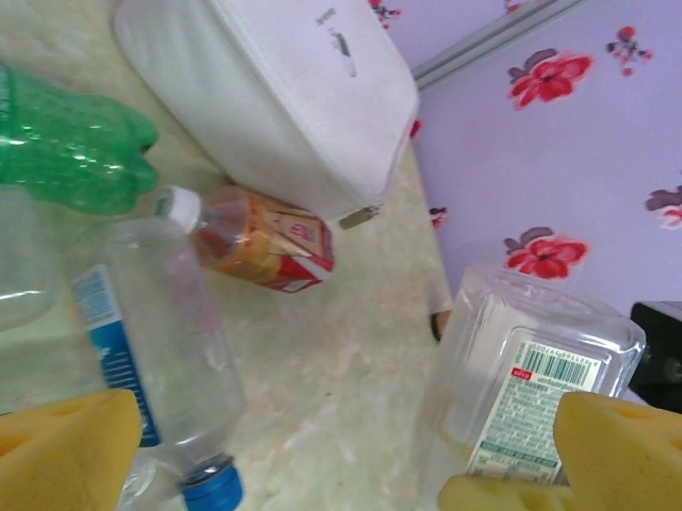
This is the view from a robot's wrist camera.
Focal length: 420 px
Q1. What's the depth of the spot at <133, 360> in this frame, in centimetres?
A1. Maybe 19.6 cm.

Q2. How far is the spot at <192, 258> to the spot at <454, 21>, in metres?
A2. My estimate is 0.603 m.

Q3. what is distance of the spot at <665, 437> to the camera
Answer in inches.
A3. Around 2.6 in.

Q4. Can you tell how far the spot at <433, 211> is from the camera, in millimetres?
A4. Maybe 746 mm.

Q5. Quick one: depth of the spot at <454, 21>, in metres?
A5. Roughly 0.638 m from the viewpoint.

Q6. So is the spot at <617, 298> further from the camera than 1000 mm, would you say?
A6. No.

